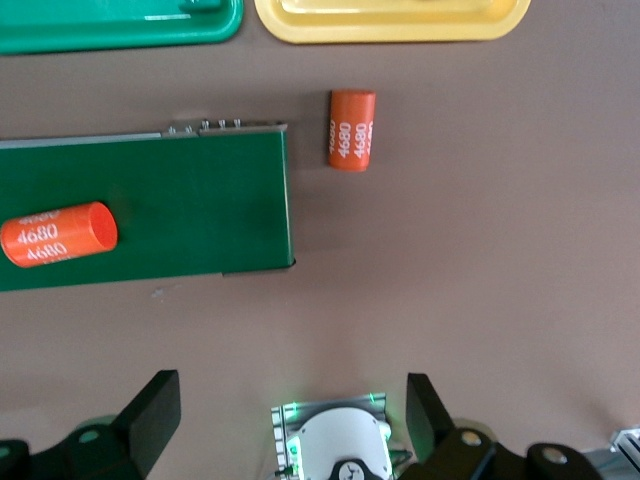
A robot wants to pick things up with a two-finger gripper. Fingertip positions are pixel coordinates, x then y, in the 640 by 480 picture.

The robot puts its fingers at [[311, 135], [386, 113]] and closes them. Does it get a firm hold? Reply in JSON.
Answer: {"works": true}

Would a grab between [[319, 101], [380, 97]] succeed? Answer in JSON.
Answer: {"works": true}

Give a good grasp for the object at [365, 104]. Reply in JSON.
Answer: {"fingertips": [[319, 127], [376, 129]]}

